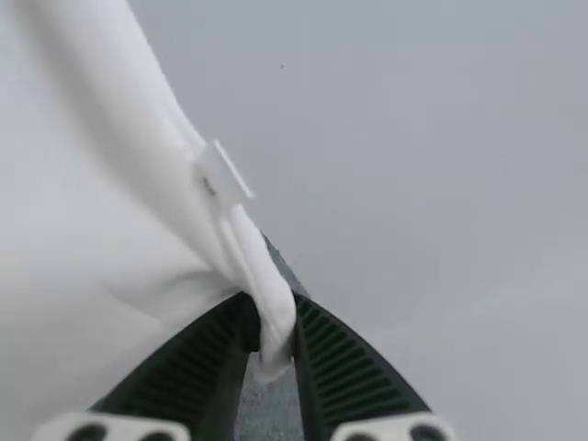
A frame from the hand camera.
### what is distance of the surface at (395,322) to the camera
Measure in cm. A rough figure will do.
62 cm

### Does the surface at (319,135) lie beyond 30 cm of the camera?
Yes

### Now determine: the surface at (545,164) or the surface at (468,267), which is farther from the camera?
The surface at (468,267)

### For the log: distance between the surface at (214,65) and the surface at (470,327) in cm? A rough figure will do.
46 cm

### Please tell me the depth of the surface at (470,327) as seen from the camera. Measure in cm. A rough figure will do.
57 cm

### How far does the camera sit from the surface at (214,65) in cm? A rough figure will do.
41 cm

